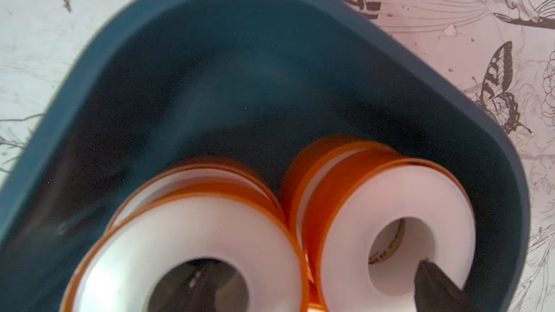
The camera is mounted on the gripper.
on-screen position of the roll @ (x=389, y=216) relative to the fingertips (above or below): above
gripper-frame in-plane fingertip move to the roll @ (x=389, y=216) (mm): right: 27, up: 13
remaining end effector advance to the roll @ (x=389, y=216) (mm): 16
